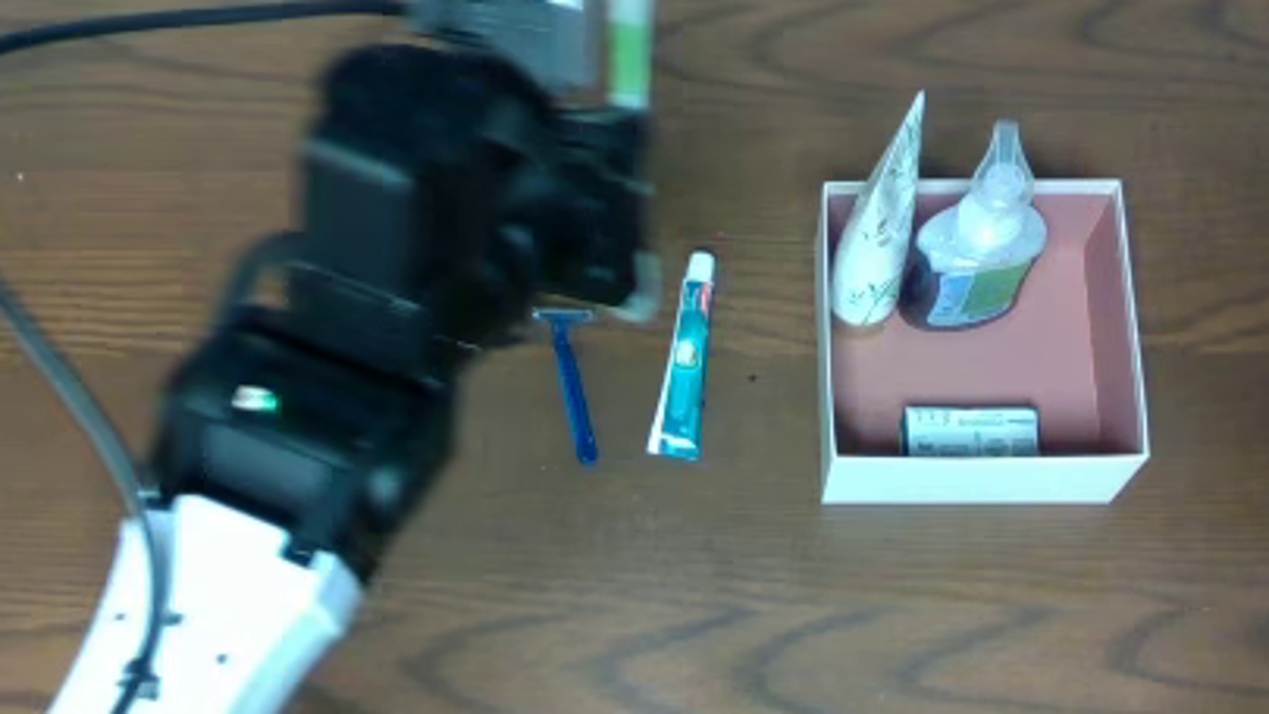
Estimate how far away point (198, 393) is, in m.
0.461
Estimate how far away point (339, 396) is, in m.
0.463
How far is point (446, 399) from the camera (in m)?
0.486
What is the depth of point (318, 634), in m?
0.466
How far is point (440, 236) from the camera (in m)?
0.477
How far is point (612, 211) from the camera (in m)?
0.565
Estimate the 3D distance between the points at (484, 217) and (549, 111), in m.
0.127
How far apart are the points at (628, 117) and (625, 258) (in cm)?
7.5
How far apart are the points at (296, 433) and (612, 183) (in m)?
0.170
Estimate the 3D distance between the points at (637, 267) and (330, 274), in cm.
14.2
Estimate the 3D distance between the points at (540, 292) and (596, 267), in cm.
3.7
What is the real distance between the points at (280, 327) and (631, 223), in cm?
14.4
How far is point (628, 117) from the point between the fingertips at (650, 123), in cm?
4.4
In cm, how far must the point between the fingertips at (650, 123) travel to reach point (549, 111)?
7.2
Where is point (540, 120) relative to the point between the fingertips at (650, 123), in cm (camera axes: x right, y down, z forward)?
-4.3, 1.4, -6.9
